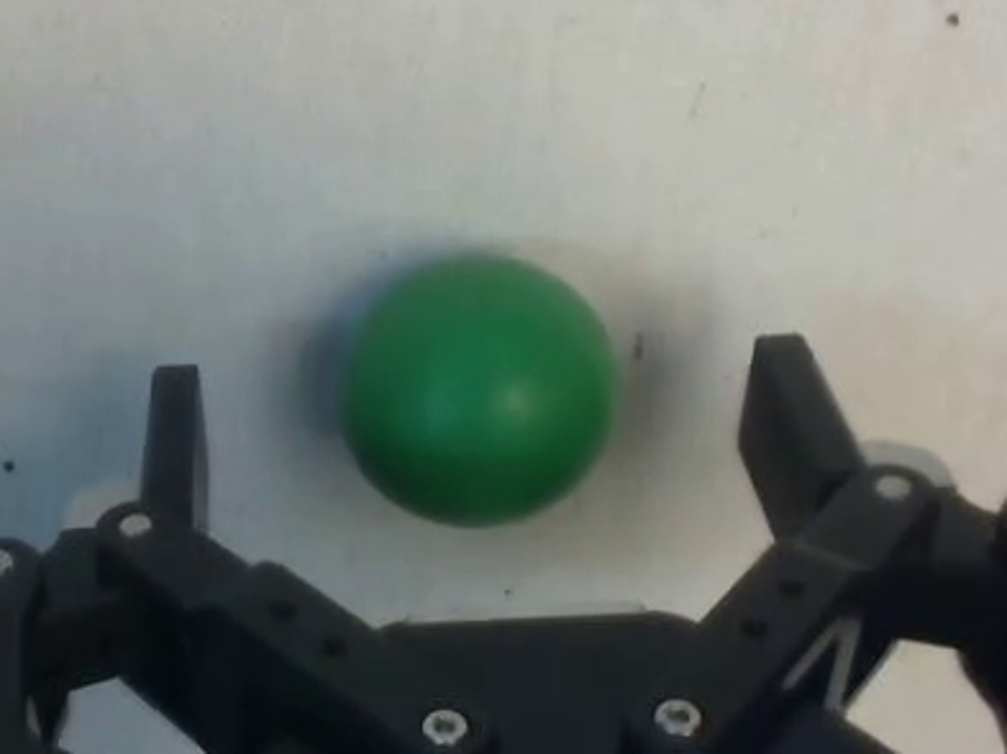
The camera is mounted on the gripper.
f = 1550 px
the ball how wide
Reply in plain English.
Answer:
Something like 4.2 centimetres.
